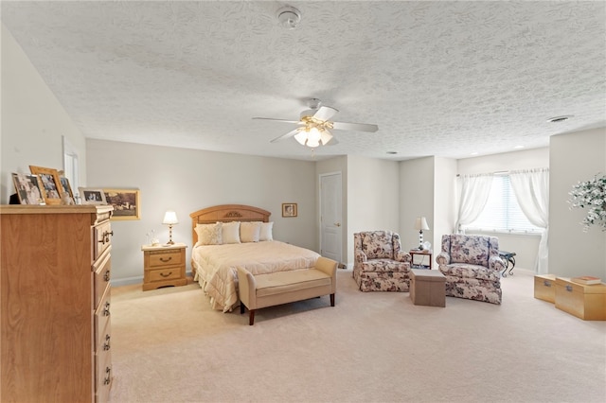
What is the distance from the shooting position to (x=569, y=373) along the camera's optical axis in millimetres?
2391

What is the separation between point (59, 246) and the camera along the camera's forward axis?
1385mm

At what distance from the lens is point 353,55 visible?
2.02 meters

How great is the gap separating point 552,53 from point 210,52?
2.51 m

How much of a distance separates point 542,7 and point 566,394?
2.77 metres

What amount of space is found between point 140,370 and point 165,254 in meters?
2.62

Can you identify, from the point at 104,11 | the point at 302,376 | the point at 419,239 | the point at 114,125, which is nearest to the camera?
the point at 104,11

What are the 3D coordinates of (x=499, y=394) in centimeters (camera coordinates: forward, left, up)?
(213, -154, -152)

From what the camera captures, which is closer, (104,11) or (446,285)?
(104,11)

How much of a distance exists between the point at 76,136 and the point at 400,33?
4.32m

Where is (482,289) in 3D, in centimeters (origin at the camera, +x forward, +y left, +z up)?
(414, -273, -133)

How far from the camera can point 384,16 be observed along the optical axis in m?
1.59

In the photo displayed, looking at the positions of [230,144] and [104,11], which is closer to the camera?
[104,11]

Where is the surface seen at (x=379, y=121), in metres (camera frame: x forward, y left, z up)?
(3.67, -1.03, 1.08)

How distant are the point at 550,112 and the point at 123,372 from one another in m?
5.32

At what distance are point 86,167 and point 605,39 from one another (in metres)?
6.32

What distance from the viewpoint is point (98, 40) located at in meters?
1.82

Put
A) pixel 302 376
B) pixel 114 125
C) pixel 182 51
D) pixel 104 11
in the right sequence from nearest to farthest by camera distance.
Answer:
pixel 104 11, pixel 182 51, pixel 302 376, pixel 114 125

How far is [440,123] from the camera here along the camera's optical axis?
3.78 meters

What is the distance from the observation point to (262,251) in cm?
474

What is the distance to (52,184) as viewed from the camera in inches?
77.2

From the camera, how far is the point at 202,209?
562cm

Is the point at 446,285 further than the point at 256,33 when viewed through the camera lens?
Yes
